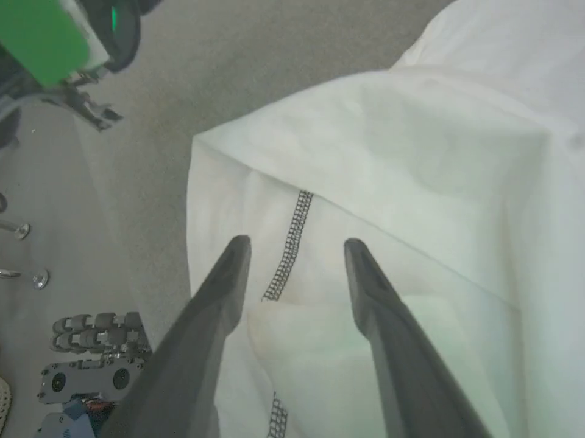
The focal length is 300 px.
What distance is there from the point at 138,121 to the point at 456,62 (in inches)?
8.77

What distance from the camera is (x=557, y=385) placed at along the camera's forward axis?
0.105 m

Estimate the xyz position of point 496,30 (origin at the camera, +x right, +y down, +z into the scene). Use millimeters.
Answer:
(111, -103, 161)

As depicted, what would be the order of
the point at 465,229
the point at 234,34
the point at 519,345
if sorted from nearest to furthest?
the point at 519,345 < the point at 465,229 < the point at 234,34

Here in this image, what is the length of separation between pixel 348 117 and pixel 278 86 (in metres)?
0.060

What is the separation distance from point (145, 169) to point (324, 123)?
0.434 ft

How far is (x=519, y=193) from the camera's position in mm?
133

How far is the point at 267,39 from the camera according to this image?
217mm

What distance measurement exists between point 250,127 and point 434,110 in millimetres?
97

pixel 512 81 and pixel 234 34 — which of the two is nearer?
pixel 512 81

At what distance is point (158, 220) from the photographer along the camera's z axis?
0.633 ft

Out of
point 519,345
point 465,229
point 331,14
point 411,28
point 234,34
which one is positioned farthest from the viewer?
point 234,34

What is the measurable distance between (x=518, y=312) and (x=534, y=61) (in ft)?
0.405

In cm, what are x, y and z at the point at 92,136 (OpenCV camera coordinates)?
(-16.8, -7.0, 24.9)

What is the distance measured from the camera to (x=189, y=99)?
22.2 centimetres

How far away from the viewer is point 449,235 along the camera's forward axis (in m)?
0.142

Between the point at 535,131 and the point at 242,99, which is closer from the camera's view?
the point at 535,131

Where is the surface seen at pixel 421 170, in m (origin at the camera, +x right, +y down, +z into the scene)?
(0.066, -0.025, 0.154)

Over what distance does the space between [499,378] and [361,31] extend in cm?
19.9

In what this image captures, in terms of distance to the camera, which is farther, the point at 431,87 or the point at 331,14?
the point at 331,14

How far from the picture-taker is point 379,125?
6.20 inches

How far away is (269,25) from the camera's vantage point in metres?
0.223

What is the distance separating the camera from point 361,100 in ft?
0.517
